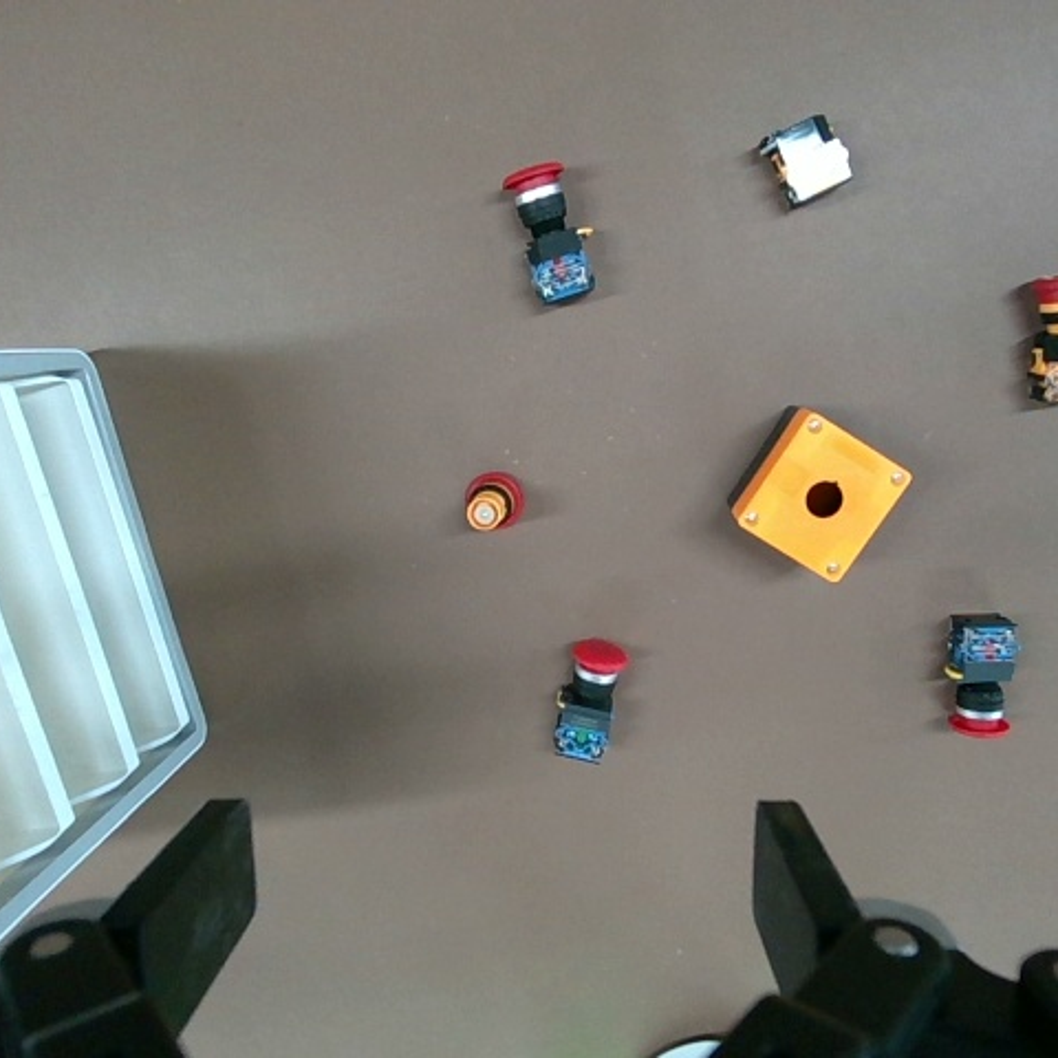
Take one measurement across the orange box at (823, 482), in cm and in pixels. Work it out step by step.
True size ≈ 7.7 cm
Edge pixels: (781, 550), (853, 437)
Size in pixels = √((853 - 781)² + (550 - 437)²) = 134 px
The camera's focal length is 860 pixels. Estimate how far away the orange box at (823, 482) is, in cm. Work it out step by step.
Depth = focal length × true size / size in pixels = 860 × 7.7 / 134 = 49.4 cm
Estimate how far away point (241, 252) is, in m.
0.54
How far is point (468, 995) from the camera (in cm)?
66.4
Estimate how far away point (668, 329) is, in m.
0.54
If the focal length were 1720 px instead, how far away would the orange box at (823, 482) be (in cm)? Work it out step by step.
Depth = focal length × true size / size in pixels = 1720 × 7.7 / 134 = 98.8 cm
